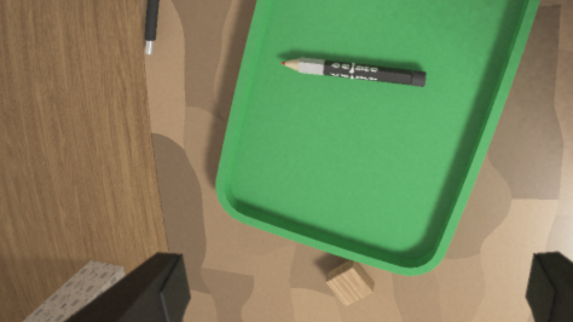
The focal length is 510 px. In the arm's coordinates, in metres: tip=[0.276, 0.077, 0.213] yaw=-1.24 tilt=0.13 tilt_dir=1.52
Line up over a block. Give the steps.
Block: at (349, 282)
Spot straight below the gripper: (398, 97)
Gap right in the picture ≈ -0.031 m
Gap up in the picture ≈ -0.140 m
Picture right, in the arm's axes = (cos(yaw), sin(yaw)) = (cos(-1.24), sin(-1.24)) = (0.325, -0.946)
Picture up, in the arm's axes = (-sin(yaw), cos(yaw)) = (0.946, 0.325)
Move = gap right × picture right + gap up × picture up = -0.031 × (0.325, -0.946) + (-0.140) × (0.946, 0.325) = (-0.143, -0.016) m
Goal = tip + move = (0.276, 0.077) + (-0.143, -0.016) = (0.133, 0.061) m
Distance to move = √((-0.143)² + (-0.016)²) = 0.144 m
Lined up already (within 0.02 m)? 0.144 ≥ 0.02, so no
